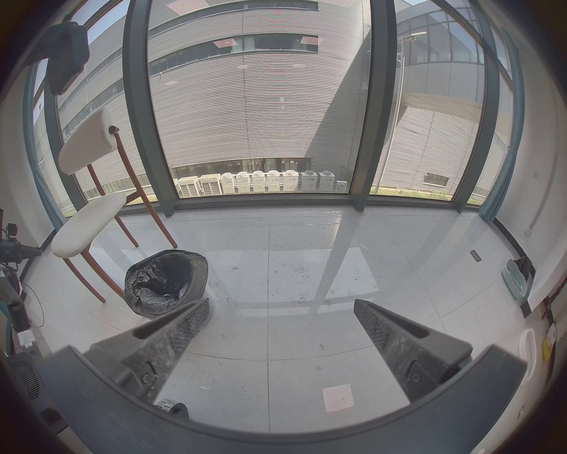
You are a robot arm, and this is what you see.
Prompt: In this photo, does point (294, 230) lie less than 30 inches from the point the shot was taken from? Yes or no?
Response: No

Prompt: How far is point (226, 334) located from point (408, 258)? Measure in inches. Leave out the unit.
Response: 39.6

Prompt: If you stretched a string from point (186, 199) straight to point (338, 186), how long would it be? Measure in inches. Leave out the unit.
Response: 48.5

